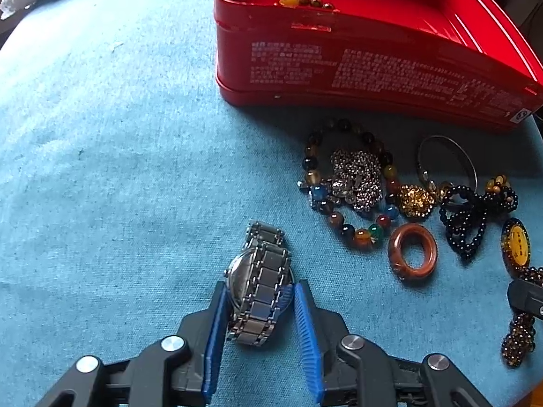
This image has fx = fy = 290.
As the camera sees it, getting the red tin box at (413, 38) to the silver metal watch at (257, 275) takes a move of 2.9in left, 4.3in down and 0.5in forward.
Relative to the blue cloth at (103, 188), the red tin box at (413, 38) is on the right in the image.
the on-screen vertical direction for getting the red tin box at (413, 38) to the blue cloth at (103, 188) is down
